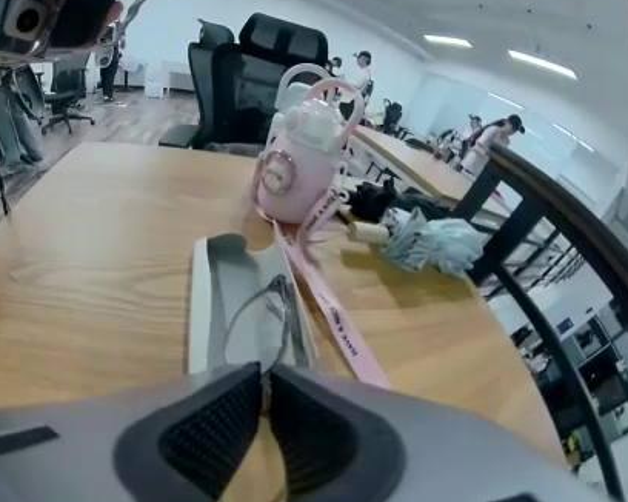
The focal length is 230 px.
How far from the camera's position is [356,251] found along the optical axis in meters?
0.361

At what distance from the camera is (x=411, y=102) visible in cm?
482.4

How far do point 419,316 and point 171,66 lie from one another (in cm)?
547.1

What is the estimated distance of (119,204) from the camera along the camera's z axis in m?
0.243

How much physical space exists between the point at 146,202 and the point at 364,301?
1.056ft

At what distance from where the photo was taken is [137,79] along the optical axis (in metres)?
3.050

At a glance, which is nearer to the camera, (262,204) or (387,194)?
(262,204)

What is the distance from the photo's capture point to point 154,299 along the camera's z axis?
0.181 m

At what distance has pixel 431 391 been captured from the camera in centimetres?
22.6

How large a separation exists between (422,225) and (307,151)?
0.196 metres

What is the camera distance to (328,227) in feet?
1.255

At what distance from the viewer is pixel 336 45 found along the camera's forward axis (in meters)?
3.951

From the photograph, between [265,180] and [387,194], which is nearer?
[265,180]

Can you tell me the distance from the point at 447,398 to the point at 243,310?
0.248 m

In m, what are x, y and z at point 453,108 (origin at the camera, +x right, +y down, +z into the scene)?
(2.891, -2.795, 3.997)

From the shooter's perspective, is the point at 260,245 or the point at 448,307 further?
the point at 448,307

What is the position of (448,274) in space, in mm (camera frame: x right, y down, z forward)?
(257, 45, 421)

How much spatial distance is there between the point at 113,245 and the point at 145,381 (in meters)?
0.159

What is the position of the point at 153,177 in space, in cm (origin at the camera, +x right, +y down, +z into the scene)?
(-25.8, -12.2, 30.8)

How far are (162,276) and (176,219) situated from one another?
9.7cm

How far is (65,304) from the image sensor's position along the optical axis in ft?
0.437

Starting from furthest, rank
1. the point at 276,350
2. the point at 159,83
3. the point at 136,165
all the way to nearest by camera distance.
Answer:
the point at 159,83 → the point at 136,165 → the point at 276,350

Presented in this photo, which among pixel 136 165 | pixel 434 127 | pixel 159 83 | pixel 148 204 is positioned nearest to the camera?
pixel 148 204
